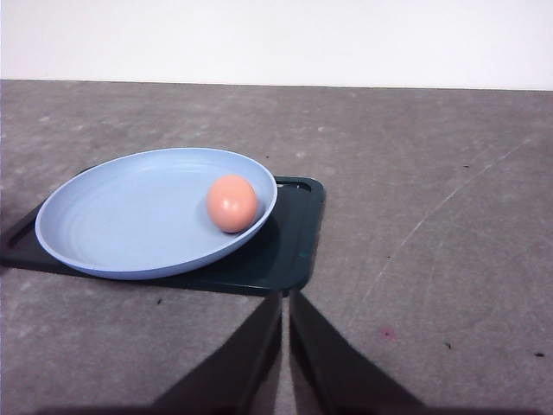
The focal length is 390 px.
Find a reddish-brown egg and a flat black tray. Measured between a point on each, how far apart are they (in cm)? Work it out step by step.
Reddish-brown egg: at (232, 203), depth ≈ 31.6 cm
Flat black tray: at (289, 251), depth ≈ 32.2 cm
Gap in the image plane ≈ 6.1 cm
Depth gap = 32.2 - 31.6 = 0.6 cm
Distance = √(gap in the image plane² + depth gap²) = √(6.1² + 0.6²) = 6.1 cm
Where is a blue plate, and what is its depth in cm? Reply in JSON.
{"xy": [130, 216], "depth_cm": 36.4}
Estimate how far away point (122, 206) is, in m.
0.376
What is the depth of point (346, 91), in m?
0.693
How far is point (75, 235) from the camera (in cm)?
33.3
